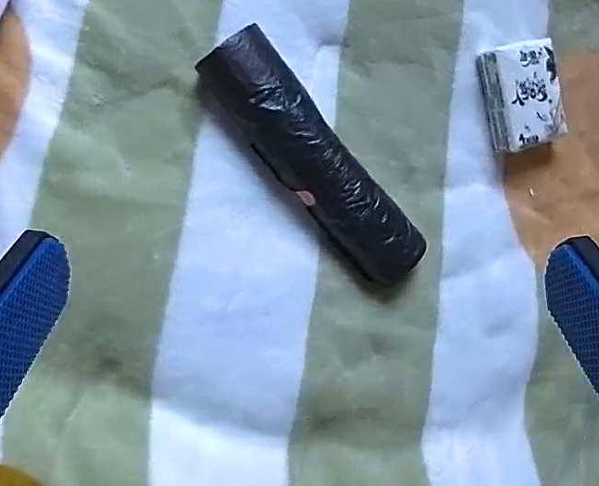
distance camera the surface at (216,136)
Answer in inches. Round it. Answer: 12 in
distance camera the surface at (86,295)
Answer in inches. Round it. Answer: 11 in
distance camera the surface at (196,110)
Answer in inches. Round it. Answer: 11 in
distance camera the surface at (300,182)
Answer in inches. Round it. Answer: 11 in
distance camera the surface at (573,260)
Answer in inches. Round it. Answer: 4 in
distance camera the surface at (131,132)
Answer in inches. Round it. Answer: 11 in
